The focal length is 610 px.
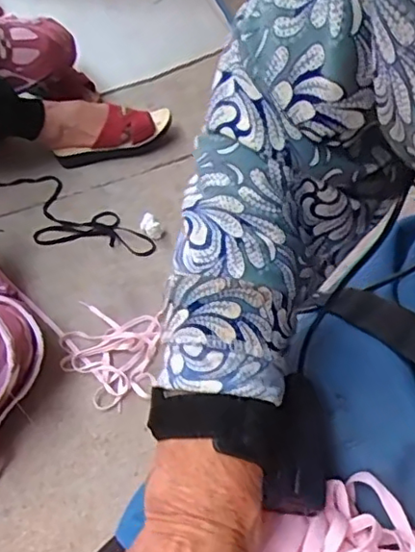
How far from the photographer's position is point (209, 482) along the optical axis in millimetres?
276

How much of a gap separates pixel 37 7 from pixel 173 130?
67.6cm

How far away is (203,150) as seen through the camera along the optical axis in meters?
0.321

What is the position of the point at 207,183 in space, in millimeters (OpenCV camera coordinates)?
(0, -47, 315)

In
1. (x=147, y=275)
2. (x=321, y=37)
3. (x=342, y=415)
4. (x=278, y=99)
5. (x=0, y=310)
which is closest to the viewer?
(x=321, y=37)

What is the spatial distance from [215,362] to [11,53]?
1.009 m

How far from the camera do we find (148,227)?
3.458 feet

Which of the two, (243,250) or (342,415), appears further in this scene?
(342,415)

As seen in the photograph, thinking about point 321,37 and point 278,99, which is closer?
point 321,37

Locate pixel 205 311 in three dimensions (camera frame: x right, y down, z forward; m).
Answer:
(-0.001, 0.017, 0.296)

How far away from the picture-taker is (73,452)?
2.588ft

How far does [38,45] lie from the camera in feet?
3.744

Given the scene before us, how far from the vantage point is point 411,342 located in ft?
1.149

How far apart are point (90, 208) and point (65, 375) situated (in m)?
0.370

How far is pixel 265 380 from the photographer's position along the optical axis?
29.7 cm

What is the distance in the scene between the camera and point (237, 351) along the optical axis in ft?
0.955

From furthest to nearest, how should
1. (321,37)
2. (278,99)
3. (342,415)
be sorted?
(342,415), (278,99), (321,37)

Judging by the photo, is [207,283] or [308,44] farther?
[207,283]

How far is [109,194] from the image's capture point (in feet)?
3.776

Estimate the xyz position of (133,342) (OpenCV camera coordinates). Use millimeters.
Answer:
(-109, 98, 889)

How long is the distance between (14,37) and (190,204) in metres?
0.954

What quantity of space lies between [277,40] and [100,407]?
64.6 centimetres

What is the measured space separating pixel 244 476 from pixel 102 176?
98.1 centimetres
